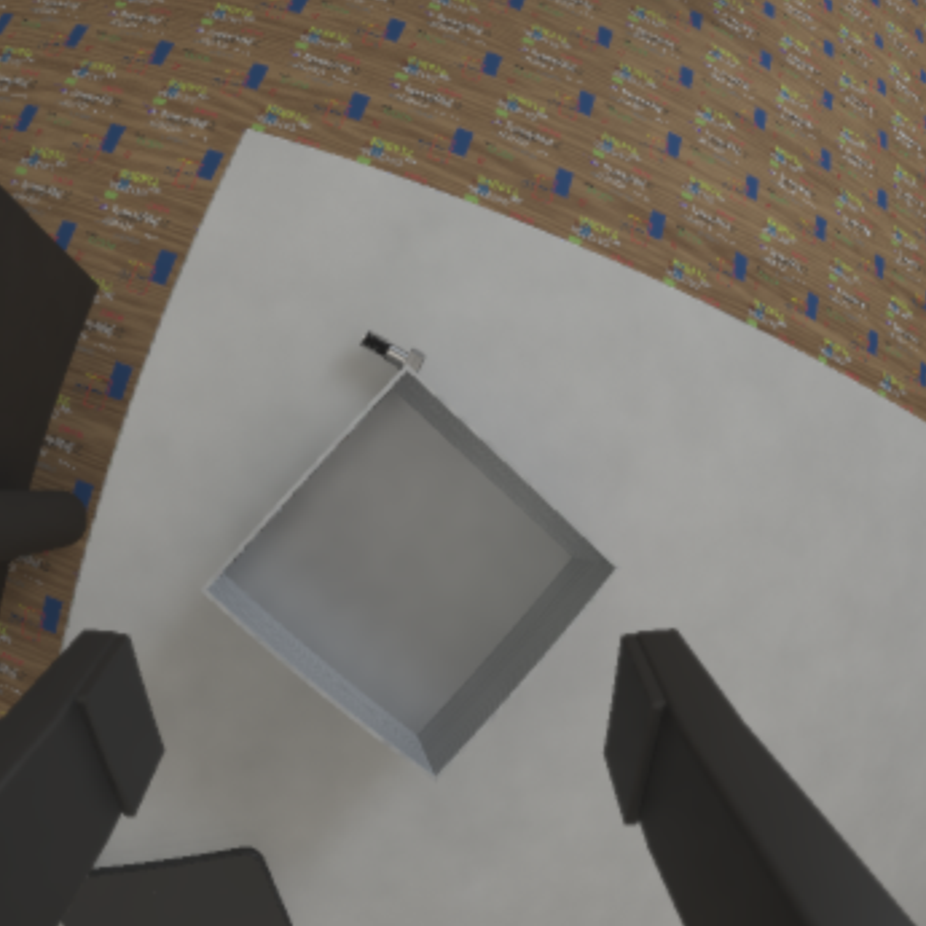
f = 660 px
1. Needed: the hand-frame displacement taking the fingertips to the phone. Report lengths in mm.
146 mm left, then 292 mm down, then 136 mm forward.
2. The bolt: still ahead of the fingertips after they advance 600 mm in the direction they face?
No.
3. Tool tip moves 200 mm along its heading. Still short of the bin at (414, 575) afterwards?
Yes.
4. Determine the displacement, expressed in the gripper frame, that brings the fingertips to the surface at (210, 841). Report lengths in mm.
123 mm left, then 254 mm down, then 164 mm forward.
